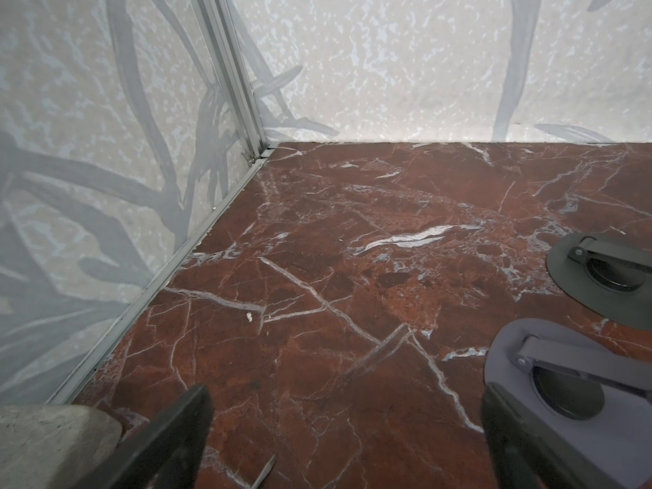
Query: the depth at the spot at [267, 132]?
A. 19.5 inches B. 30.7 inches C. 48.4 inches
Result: A.
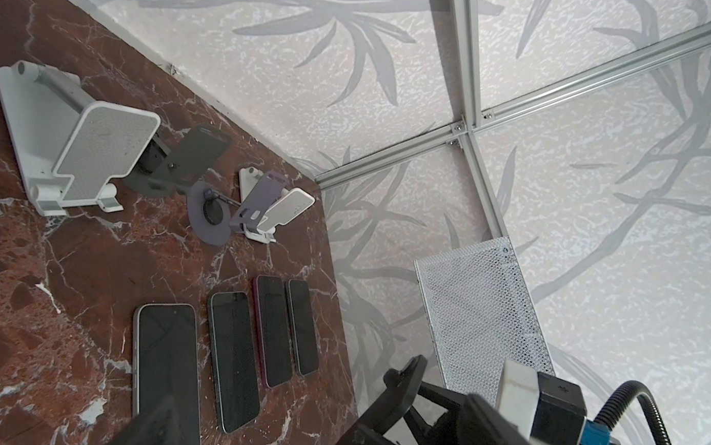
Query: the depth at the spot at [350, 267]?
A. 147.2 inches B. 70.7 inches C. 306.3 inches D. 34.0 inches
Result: D.
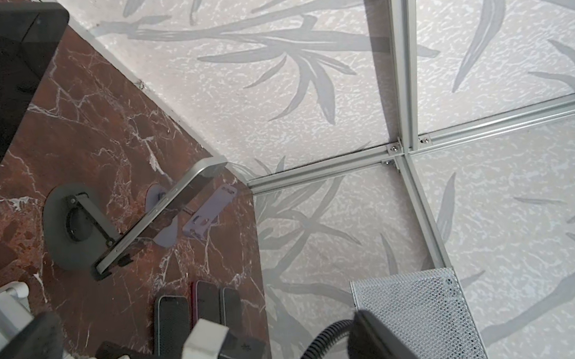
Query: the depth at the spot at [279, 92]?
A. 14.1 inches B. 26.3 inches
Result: B.
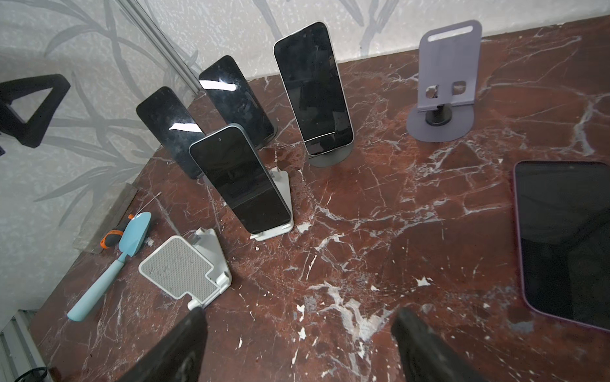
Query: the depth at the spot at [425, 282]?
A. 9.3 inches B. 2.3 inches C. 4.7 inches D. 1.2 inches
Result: A.
